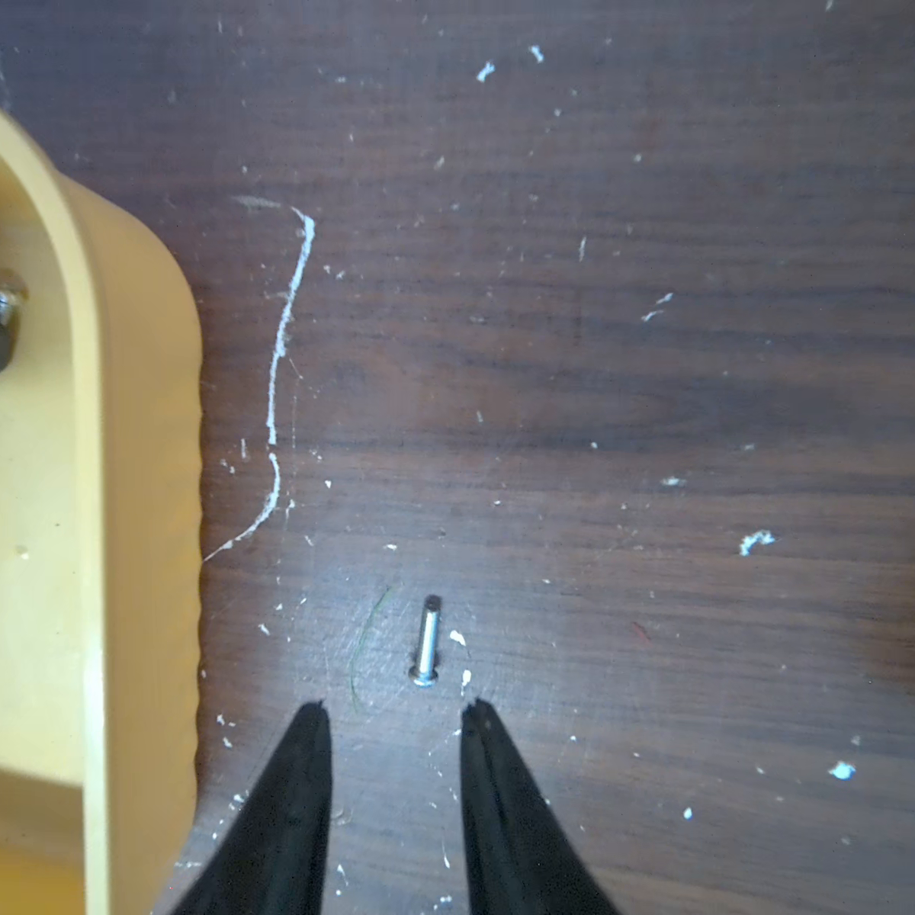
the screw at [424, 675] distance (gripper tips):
8 centimeters
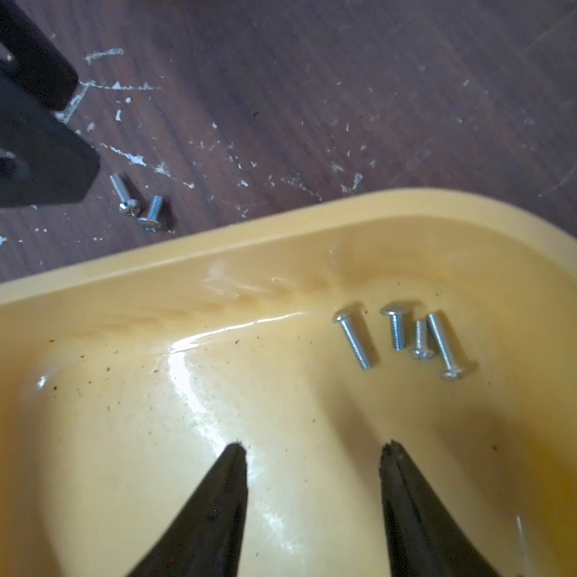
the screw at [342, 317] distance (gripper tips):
5 centimeters
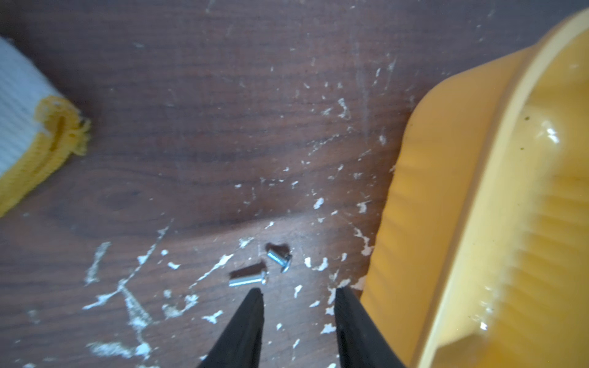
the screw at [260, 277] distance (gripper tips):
4 centimeters
